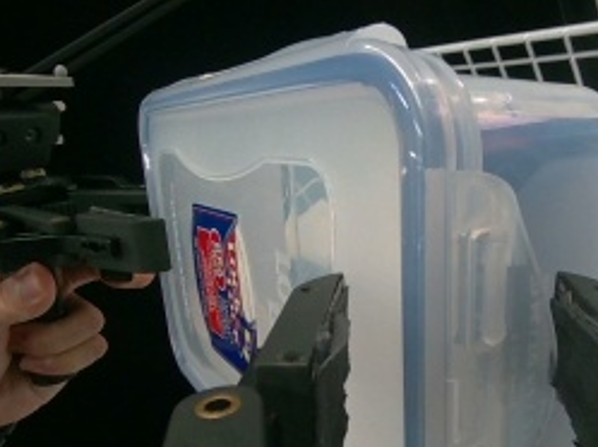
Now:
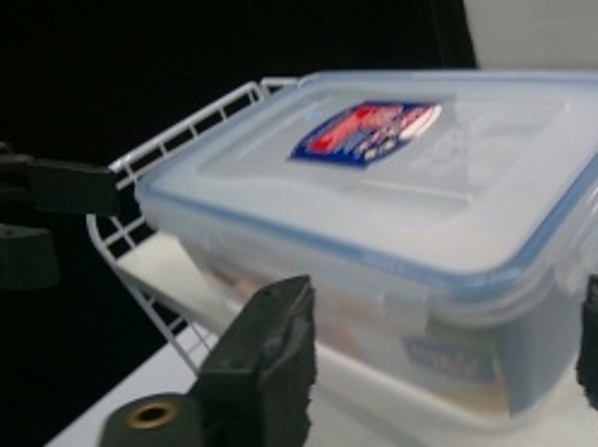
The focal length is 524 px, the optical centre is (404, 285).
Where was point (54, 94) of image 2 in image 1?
hidden
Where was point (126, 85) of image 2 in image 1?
hidden
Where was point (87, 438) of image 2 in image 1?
hidden
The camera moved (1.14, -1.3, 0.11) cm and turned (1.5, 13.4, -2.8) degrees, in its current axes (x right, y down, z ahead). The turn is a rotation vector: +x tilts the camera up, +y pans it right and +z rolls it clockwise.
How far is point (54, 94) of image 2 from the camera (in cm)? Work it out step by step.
Same point in image 1: hidden, so can't triangulate
Depth ≈ 97.9 cm
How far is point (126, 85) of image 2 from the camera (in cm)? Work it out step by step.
Same point in image 1: hidden, so can't triangulate
Depth ≈ 106.8 cm
